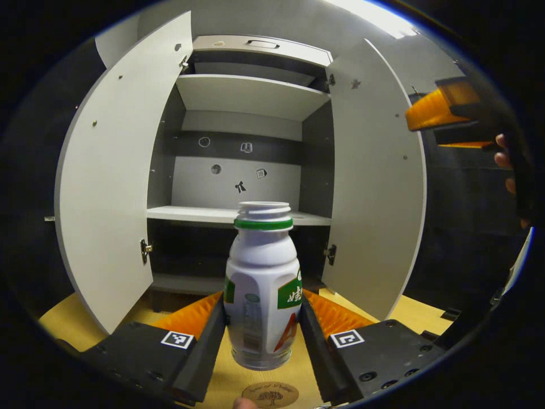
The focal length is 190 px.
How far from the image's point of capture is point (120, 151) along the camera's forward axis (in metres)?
0.206

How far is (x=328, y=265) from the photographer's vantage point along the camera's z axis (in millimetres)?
445

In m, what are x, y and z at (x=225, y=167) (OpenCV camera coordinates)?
(-0.173, -0.157, 0.640)

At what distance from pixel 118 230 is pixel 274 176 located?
1.874ft

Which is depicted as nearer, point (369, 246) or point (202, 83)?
point (369, 246)

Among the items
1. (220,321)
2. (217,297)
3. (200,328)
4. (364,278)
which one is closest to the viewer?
(200,328)

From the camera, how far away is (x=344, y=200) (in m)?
0.422

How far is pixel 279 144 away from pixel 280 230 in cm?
66.2

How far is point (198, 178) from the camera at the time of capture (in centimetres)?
61.5

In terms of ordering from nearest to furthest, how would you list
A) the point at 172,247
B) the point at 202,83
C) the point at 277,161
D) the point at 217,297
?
1. the point at 217,297
2. the point at 202,83
3. the point at 172,247
4. the point at 277,161

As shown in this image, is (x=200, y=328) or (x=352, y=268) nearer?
(x=200, y=328)

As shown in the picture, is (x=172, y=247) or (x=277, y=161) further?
(x=277, y=161)

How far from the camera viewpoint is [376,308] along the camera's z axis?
0.258 metres

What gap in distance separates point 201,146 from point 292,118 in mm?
396

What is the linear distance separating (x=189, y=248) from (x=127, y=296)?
0.388 meters

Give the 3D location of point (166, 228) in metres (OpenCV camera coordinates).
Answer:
(-0.346, 0.089, 0.514)

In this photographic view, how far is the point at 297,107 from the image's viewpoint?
1.909 ft

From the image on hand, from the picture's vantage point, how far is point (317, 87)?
54.5 cm

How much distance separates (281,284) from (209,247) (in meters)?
0.582

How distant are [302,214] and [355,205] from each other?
229mm

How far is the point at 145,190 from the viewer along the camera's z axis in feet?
1.080

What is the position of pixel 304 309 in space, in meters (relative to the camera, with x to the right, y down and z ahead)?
(0.024, 0.085, 0.108)

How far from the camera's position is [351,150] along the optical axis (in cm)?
39.6
